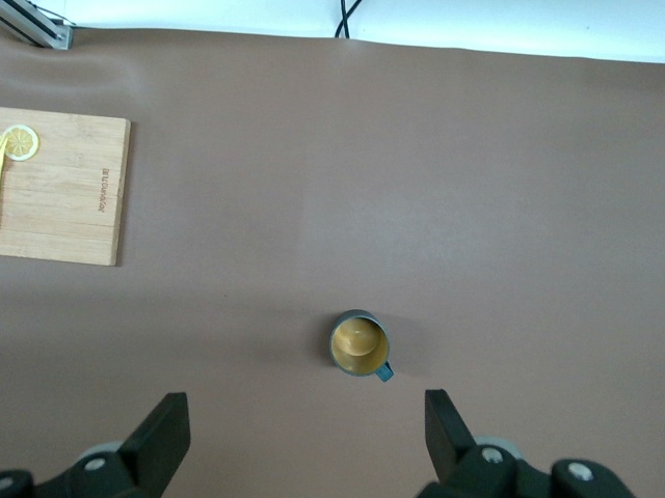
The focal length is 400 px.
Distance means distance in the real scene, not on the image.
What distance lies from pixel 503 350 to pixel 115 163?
0.69 metres

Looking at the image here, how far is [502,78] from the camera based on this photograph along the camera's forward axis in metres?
0.64

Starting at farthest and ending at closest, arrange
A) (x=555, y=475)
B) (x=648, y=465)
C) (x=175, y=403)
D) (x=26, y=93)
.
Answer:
(x=26, y=93)
(x=648, y=465)
(x=175, y=403)
(x=555, y=475)

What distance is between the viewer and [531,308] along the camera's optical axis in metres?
0.63

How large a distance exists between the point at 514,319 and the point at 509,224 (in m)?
0.15

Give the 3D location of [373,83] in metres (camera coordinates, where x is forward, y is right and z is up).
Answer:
(0.650, 0.062, 0.271)

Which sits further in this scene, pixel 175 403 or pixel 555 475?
pixel 175 403

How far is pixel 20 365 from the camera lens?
652 millimetres

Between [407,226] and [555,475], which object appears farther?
[407,226]

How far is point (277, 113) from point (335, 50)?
140 mm

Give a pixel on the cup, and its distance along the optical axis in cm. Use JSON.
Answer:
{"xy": [361, 344], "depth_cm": 63.5}

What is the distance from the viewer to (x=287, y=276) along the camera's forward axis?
25.38 inches

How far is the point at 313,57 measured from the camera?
2.145 feet

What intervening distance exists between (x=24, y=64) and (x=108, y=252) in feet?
1.15

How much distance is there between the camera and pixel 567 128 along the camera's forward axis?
2.094ft

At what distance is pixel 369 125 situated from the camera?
2.125 feet

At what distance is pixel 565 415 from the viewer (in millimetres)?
625

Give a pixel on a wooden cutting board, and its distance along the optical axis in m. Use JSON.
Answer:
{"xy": [57, 197], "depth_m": 0.640}

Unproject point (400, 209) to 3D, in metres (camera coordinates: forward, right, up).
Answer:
(0.642, 0.104, 0.066)
